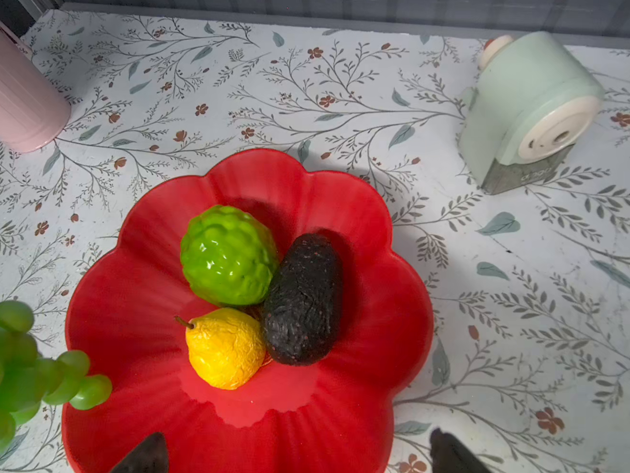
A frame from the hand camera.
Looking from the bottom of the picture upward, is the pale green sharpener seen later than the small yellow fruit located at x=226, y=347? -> yes
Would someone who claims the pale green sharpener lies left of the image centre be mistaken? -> yes
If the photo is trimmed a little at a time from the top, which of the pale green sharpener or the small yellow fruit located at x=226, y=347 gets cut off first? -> the pale green sharpener
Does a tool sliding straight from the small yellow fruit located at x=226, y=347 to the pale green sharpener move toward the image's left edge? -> no
